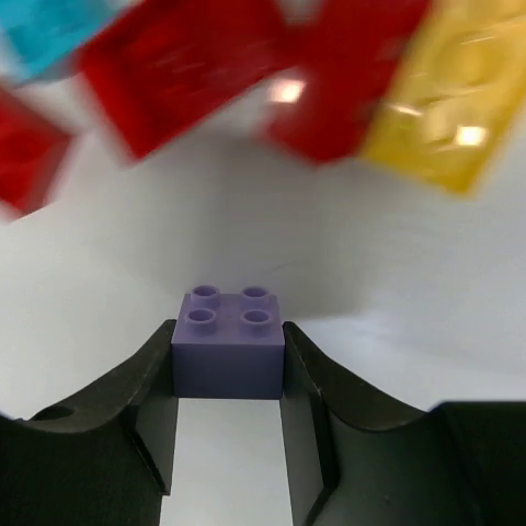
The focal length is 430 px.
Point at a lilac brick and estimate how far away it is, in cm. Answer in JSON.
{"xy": [227, 342], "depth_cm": 11.7}
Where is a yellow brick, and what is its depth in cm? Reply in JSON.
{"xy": [476, 59], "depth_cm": 10.5}
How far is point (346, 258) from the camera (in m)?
0.145
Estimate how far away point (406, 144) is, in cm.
11.6
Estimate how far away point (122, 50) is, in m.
0.115
